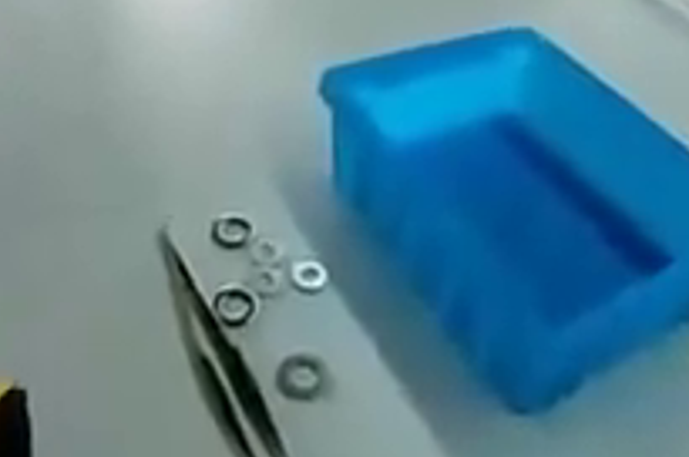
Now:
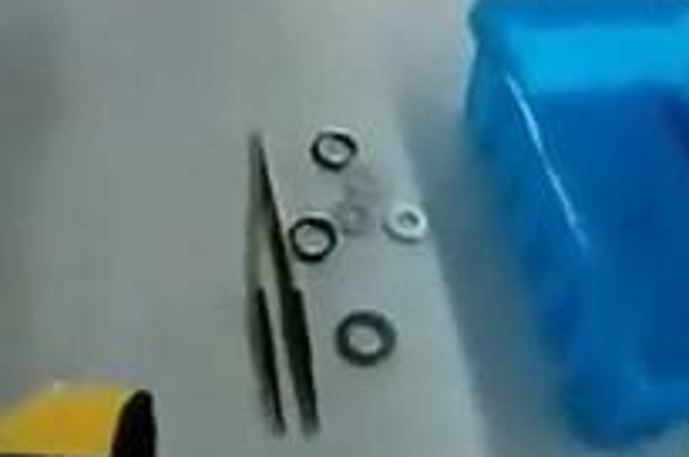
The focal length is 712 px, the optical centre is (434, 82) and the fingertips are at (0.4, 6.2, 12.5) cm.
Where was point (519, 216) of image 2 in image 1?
[403, 246]
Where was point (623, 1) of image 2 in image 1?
[449, 50]
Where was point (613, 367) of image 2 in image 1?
[513, 335]
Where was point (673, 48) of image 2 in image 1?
[502, 81]
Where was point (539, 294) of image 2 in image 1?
[437, 306]
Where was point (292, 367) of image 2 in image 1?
[249, 414]
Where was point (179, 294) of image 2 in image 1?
[128, 368]
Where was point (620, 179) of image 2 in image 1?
[481, 196]
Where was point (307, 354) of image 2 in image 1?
[259, 400]
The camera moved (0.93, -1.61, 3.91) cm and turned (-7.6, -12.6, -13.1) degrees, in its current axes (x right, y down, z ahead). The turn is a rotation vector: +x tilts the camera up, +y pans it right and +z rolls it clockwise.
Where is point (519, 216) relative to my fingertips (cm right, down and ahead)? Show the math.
In image 1: (403, 246)
Lens distortion: small
Corrected for the turn = (403, 246) rotated by (7.6, 12.6, 13.1) degrees = (533, 157)
Parallax in y = 157 - 216 = -59 px
Pixels from centre = 157 - 82 = 75 px
Depth = (focal length * move down - pixels from centre * move ahead) / parallax = (712 * (-1.61) - 75 * 3.91) / (-59) = (-1146.32 - 293.25) / (-59) = -1439.57 / (-59) = 24.4 cm
Right of the camera = (x - centre x) * depth / focal length = (519 - 434) * 24.4 / 712 = 2.9 cm
Down from the camera = (y - centre y) * depth / focal length = (216 - 82) * 24.4 / 712 = 4.6 cm
From the fingertips = (right, down, depth) - fingertips = (2.9, 4.6, 24.4) - (0.4, 6.2, 12.5) = (2.5, -1.6, 11.9) cm
If I closed now, would that point be between the fingertips? no
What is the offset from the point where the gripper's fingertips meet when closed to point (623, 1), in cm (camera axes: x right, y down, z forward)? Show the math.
In image 1: (449, 50)
Lens distortion: too large to triangulate
Depth: about 28.9 cm
Right of the camera: about 7.9 cm
Down from the camera: about -3.4 cm
From the fingertips = (right, down, depth) - fingertips = (7.9, -3.4, 28.9) - (0.4, 6.2, 12.5) = (7.5, -9.6, 16.4) cm
If I closed now, would that point be between the fingertips? no
